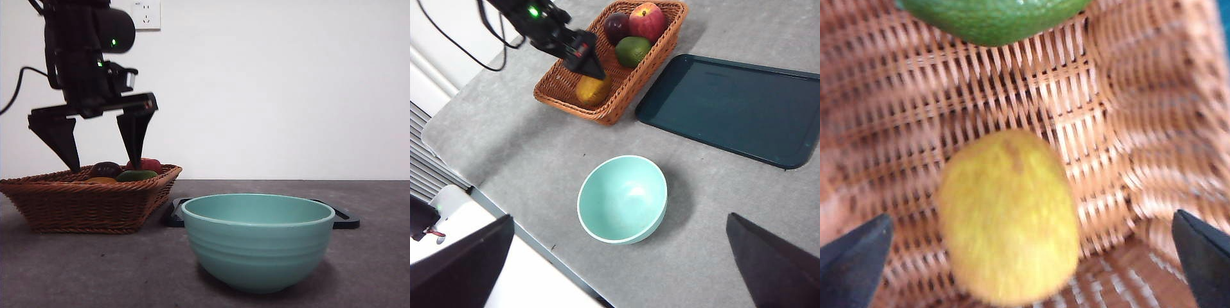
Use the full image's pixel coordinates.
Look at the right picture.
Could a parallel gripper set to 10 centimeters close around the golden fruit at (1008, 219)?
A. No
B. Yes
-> B
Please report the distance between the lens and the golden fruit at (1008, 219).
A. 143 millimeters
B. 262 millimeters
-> A
